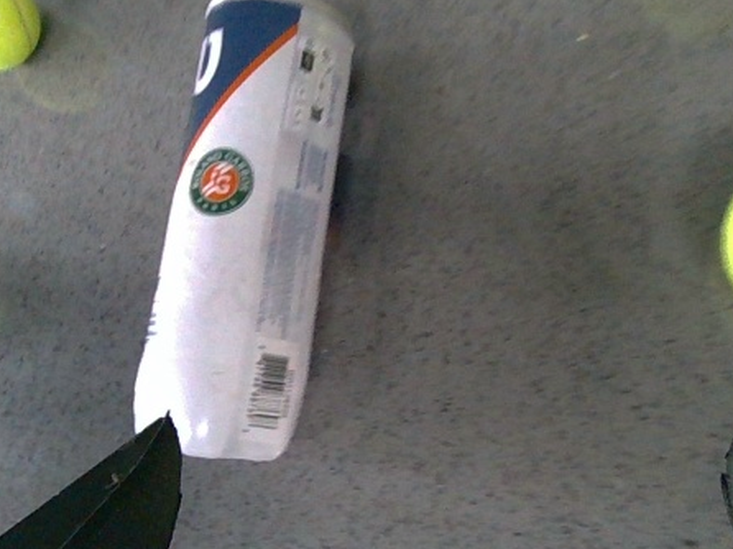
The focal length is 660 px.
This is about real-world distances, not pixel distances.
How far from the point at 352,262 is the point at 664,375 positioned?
156 mm

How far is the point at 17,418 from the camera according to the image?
0.403m

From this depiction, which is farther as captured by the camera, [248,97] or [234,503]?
[234,503]

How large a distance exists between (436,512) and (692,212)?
0.563 feet

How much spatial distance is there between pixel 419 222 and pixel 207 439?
14.3 centimetres

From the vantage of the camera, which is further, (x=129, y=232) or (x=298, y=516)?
(x=129, y=232)

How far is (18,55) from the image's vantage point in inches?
18.42

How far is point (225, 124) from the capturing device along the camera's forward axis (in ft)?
0.974

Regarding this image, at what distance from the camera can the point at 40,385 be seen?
402 millimetres

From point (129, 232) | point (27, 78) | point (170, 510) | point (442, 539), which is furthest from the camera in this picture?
point (27, 78)

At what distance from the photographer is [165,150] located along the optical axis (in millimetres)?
409

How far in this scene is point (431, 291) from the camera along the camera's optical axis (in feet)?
1.031

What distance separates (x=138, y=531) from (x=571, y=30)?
0.309m

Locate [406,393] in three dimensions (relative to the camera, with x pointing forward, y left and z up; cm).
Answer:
(30.7, -1.9, -5.6)

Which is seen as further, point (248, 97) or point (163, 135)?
point (163, 135)

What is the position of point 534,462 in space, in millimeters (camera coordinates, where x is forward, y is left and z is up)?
(276, -72, -81)

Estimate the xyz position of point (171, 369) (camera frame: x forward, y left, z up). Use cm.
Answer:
(27.3, 8.1, -3.9)

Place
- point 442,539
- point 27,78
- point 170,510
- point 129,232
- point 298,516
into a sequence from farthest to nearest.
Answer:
1. point 27,78
2. point 129,232
3. point 298,516
4. point 442,539
5. point 170,510

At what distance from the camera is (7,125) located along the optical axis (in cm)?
47.6

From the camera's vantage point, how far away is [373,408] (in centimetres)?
31.1

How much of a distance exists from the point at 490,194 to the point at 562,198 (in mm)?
34

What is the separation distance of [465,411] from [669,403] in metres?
0.086

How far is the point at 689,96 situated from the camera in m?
0.289
